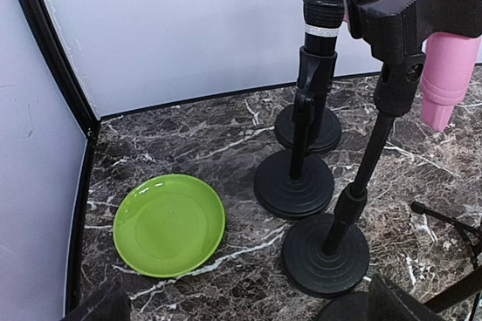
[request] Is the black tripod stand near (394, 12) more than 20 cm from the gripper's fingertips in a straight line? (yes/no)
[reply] no
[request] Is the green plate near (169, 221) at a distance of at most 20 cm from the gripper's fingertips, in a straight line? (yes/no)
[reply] no
